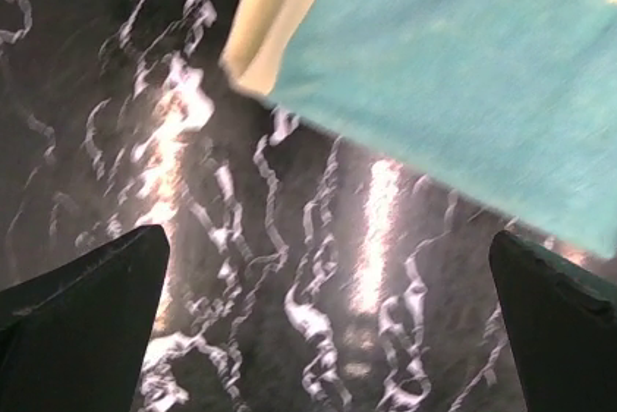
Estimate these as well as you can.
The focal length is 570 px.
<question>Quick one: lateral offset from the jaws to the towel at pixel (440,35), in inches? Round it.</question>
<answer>Right 2 inches</answer>
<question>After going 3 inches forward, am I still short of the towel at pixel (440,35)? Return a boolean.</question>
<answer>True</answer>
